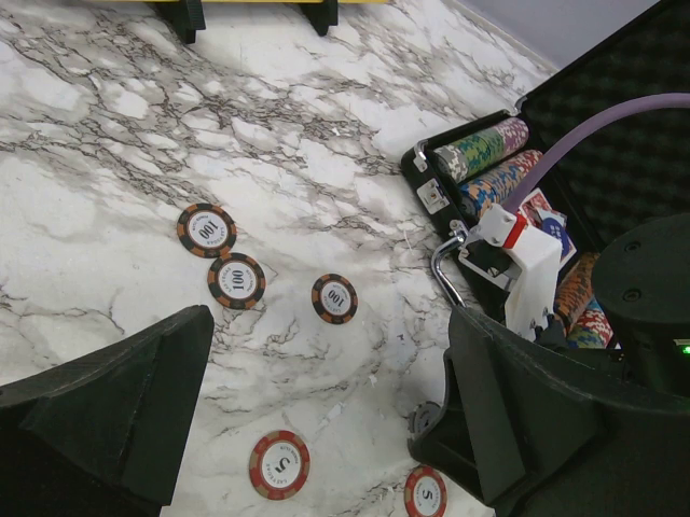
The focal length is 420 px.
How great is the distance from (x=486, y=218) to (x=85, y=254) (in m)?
0.237

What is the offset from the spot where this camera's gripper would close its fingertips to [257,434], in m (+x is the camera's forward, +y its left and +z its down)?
(0.114, 0.050, 0.088)

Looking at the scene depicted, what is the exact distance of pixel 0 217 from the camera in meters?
0.227

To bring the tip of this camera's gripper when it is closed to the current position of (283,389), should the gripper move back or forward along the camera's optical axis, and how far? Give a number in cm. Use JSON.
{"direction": "forward", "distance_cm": 13.2}

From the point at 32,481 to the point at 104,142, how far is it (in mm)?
259

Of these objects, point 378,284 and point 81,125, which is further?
point 378,284

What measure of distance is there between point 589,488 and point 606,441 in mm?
12

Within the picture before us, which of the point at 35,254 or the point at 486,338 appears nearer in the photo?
the point at 486,338

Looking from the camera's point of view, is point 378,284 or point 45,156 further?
point 378,284

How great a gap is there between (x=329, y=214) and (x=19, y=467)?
0.301 metres

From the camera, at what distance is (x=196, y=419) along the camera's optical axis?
0.810 feet

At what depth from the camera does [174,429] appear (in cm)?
11.6

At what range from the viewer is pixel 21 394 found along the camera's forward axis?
0.237 feet

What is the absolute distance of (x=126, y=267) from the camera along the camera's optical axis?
9.98 inches

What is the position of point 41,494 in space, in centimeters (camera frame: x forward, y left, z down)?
(6.8, 5.0, 3.7)

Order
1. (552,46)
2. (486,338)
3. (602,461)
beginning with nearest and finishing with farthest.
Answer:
(602,461)
(486,338)
(552,46)

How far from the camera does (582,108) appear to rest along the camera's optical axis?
1.601ft

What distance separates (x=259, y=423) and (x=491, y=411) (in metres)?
0.194

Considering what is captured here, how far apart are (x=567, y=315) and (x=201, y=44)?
0.412 meters

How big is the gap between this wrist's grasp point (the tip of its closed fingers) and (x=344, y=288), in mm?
186

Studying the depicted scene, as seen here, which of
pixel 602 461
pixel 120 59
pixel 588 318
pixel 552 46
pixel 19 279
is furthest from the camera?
pixel 552 46

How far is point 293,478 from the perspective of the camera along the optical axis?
0.265 metres

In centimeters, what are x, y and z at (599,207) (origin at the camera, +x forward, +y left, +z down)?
(51.3, -30.8, -6.9)

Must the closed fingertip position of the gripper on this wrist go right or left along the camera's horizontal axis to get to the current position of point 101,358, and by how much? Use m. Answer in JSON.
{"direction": "left", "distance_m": 0.049}

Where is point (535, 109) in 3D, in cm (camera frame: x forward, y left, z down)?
(51.4, -22.9, -18.9)

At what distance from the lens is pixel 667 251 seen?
0.161m

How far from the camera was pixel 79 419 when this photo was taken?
2.96 inches
